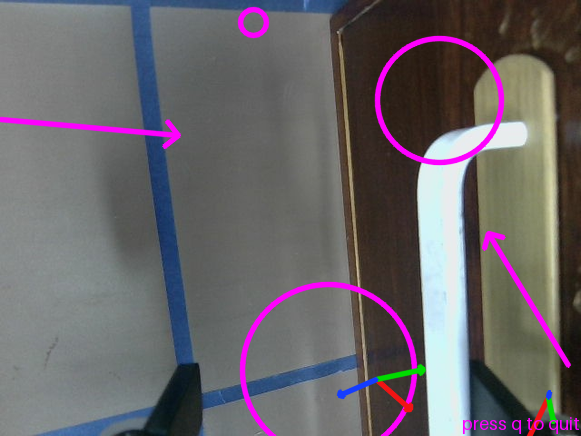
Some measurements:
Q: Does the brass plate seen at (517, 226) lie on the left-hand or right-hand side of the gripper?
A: right
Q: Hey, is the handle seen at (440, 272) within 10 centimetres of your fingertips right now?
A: yes
